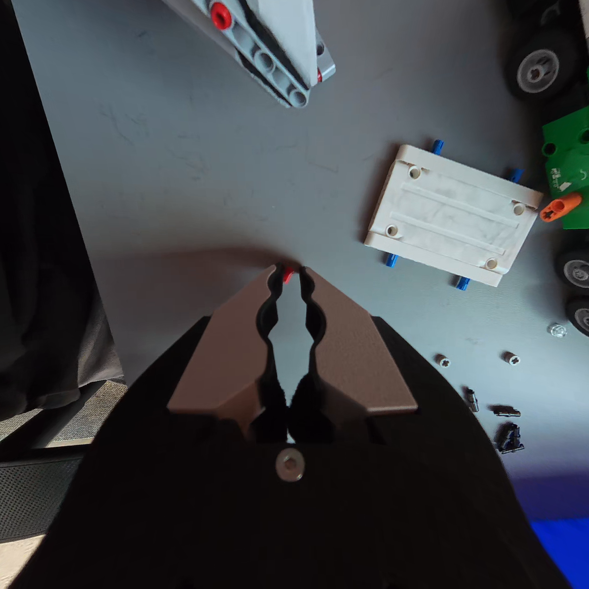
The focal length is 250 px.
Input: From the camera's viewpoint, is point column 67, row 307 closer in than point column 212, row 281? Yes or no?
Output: No.
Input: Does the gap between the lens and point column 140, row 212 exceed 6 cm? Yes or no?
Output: Yes.
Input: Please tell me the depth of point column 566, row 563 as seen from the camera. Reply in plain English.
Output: That's 17.7 cm.
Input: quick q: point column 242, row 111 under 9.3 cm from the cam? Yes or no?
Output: No.
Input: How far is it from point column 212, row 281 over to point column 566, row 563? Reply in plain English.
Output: Looks like 31.8 cm.
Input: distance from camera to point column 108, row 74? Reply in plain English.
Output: It's roughly 12.9 cm from the lens.
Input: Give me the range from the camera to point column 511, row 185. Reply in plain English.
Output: The camera is 13.8 cm from point column 511, row 185.
